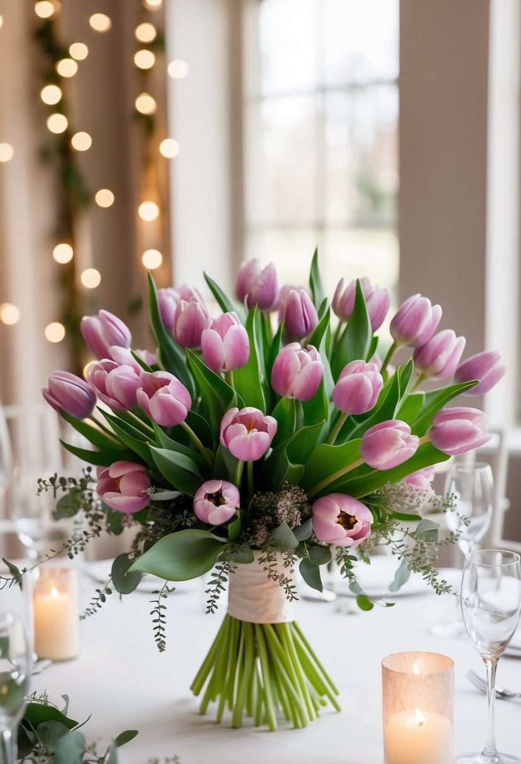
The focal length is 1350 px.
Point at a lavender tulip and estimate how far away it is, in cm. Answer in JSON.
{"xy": [458, 430], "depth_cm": 119.8}
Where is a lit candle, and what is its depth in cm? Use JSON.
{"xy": [56, 615], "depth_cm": 144.6}
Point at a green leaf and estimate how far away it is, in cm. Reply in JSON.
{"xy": [180, 555], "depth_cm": 118.4}
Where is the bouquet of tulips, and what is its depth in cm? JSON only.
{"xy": [266, 459], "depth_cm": 123.5}
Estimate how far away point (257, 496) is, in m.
1.215
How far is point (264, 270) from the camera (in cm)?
137.9
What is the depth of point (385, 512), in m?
1.252
